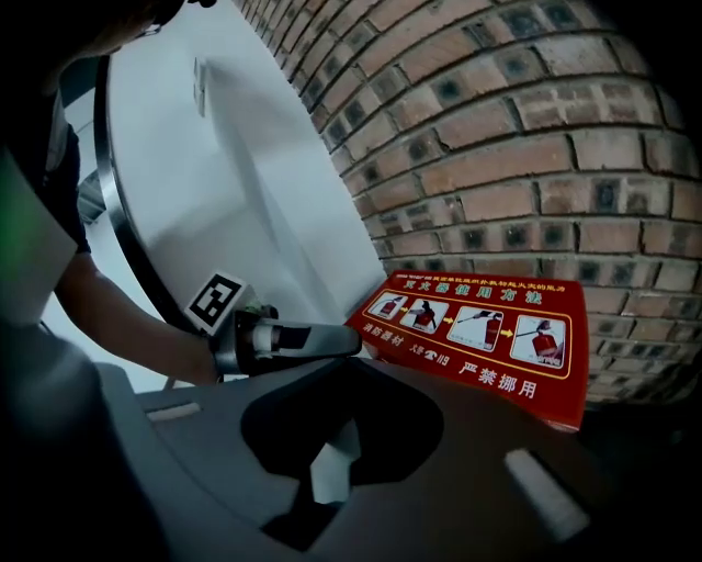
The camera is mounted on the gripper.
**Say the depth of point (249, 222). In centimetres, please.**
Roughly 40.7 centimetres from the viewpoint.

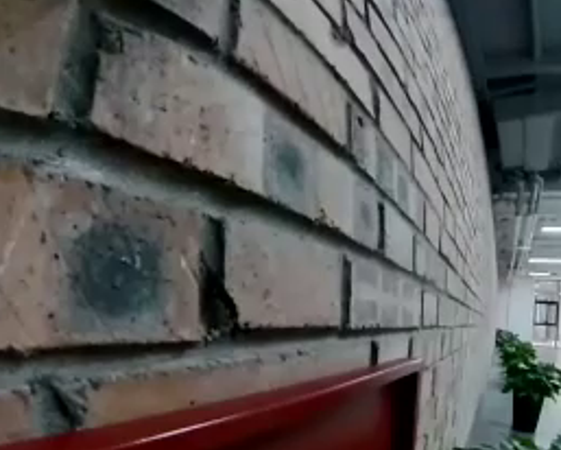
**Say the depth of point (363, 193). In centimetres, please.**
Roughly 26.8 centimetres from the viewpoint.

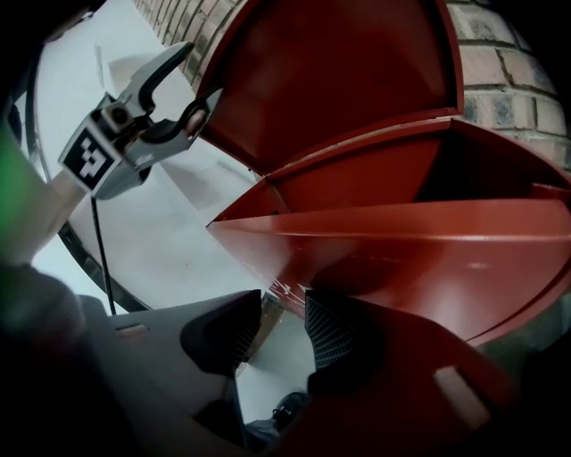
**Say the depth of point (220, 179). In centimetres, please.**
Roughly 30.6 centimetres from the viewpoint.

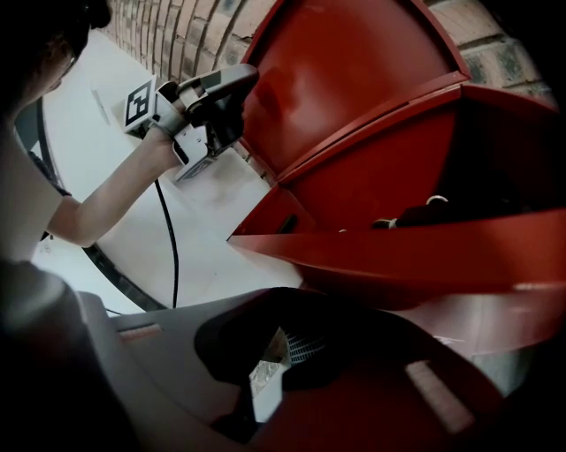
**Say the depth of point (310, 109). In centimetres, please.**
Roughly 17.1 centimetres from the viewpoint.

